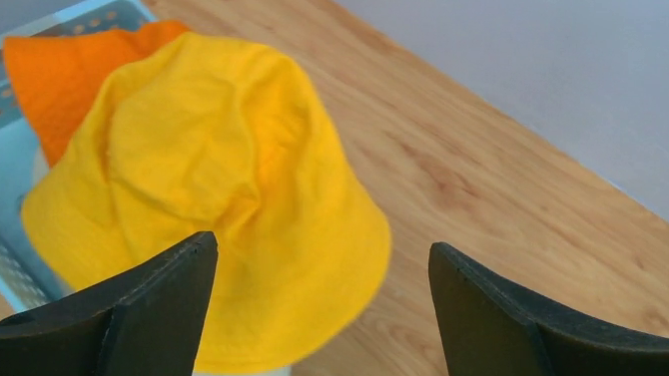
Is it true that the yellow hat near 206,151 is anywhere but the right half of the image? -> Yes
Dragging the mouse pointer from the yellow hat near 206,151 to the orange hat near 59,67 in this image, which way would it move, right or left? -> Left
